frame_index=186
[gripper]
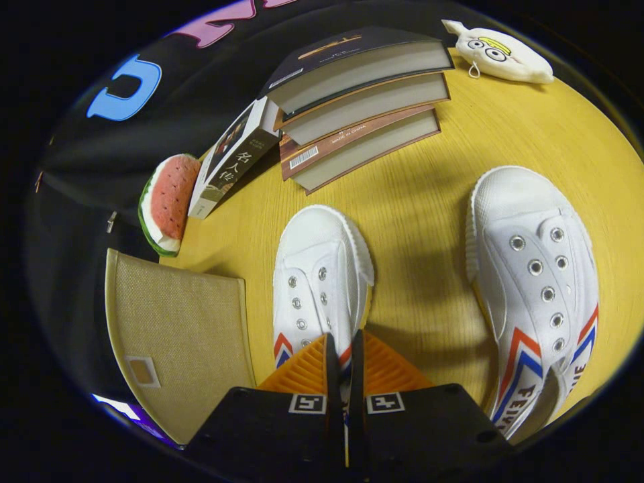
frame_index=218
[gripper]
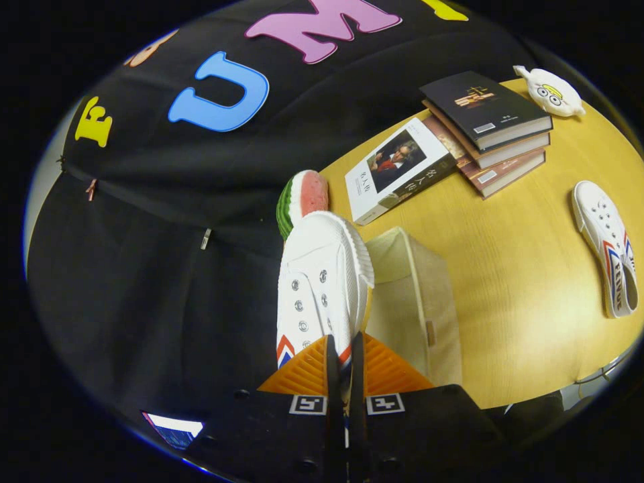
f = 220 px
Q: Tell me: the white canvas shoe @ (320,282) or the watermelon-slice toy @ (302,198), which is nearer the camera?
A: It looks like the white canvas shoe is nearer.
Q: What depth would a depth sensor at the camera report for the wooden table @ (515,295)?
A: I'd say 22.6 centimeters.
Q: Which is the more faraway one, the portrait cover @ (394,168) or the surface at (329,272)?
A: My answer is the portrait cover @ (394,168).
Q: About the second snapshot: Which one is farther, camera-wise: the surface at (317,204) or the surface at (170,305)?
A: The surface at (170,305) is the farther one.
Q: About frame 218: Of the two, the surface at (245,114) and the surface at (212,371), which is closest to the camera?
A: The surface at (245,114), by the look of it.
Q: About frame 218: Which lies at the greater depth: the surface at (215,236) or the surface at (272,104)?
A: It would be the surface at (215,236).
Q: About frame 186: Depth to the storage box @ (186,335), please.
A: Roughly 17.7 centimeters.
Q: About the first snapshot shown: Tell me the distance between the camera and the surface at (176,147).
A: 59.9 centimeters from the camera.
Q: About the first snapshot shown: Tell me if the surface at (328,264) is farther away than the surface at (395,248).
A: no
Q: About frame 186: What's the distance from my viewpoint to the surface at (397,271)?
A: Maybe 16.8 centimeters.
